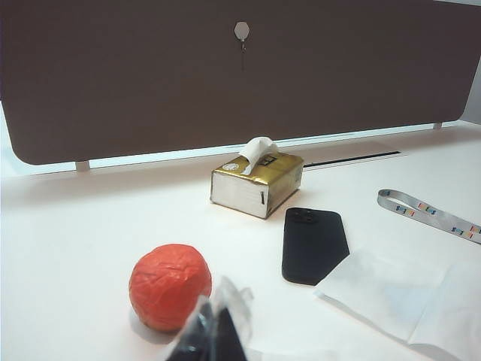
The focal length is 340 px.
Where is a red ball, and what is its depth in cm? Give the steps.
Position in the image: (170, 276)
Edges: (139, 259), (194, 307)
Span in pixels = sqrt((194 - 139)**2 + (307 - 259)**2) = 73 px
True span ~ 6.2 cm
Depth = focal length * true span / span in pixels = 340 * 6.2 / 73 = 28.9 cm
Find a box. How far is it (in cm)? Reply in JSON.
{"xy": [256, 193], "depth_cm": 48.9}
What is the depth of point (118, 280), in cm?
36.7
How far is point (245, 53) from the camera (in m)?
0.681
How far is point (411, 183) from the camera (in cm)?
65.4
